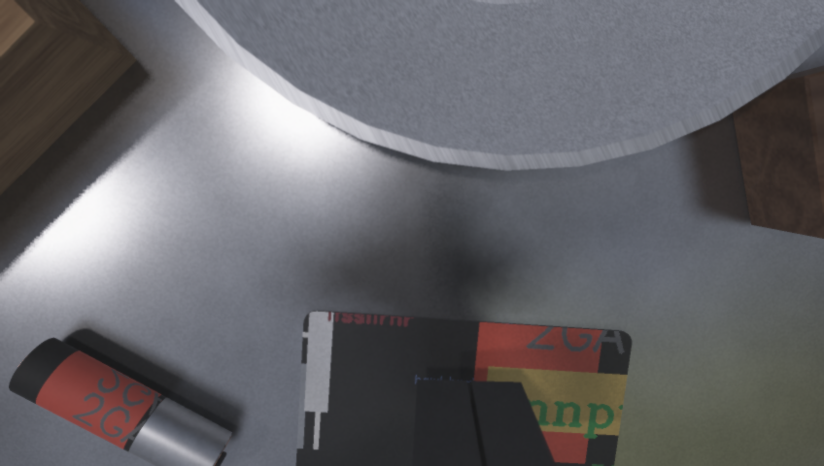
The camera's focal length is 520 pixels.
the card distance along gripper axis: 13 mm.
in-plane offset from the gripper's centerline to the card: 17 mm left and 11 mm up.
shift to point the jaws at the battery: 82 mm left and 3 mm up.
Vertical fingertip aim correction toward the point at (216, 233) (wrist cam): Up.
